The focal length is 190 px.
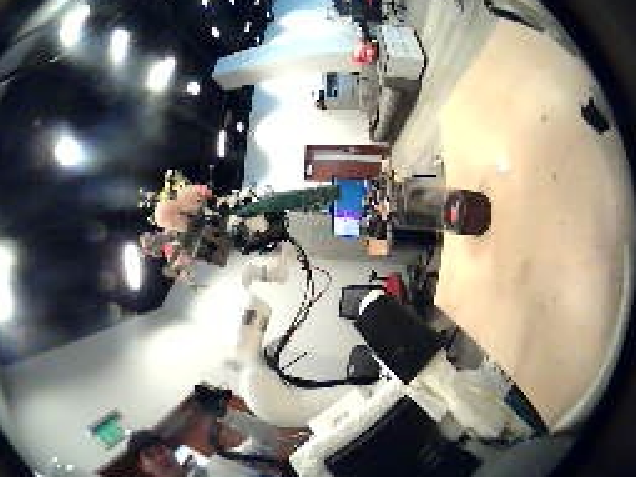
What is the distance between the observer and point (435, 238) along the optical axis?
2008 mm

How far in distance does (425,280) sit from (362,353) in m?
1.164

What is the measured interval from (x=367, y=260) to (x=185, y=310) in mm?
2707

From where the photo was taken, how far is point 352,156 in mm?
4084

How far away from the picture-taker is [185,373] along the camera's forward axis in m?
1.246

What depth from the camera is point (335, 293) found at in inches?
96.53

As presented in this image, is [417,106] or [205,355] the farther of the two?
[417,106]

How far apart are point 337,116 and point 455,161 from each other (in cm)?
443.2

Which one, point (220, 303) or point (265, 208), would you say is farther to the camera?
point (220, 303)

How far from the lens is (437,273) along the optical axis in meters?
1.853

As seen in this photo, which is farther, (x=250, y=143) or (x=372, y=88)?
(x=250, y=143)

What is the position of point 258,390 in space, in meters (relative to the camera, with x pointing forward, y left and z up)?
(0.306, 0.112, -0.314)

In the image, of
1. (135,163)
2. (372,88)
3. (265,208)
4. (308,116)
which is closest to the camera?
(265,208)

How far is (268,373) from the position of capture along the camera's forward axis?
0.348 metres

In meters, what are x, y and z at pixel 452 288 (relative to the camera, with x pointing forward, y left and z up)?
(0.553, -0.454, -0.162)

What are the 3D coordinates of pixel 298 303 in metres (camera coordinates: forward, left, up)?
(2.237, 0.232, -0.798)

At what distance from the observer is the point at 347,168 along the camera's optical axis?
13.505ft

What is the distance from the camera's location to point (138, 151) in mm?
1780

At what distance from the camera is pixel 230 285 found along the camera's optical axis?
8.552ft

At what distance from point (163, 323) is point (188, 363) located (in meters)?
0.853

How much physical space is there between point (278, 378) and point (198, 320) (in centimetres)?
227.8

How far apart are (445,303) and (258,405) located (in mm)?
647

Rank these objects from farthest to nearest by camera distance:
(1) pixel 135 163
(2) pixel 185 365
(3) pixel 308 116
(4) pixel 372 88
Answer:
(3) pixel 308 116 → (4) pixel 372 88 → (1) pixel 135 163 → (2) pixel 185 365
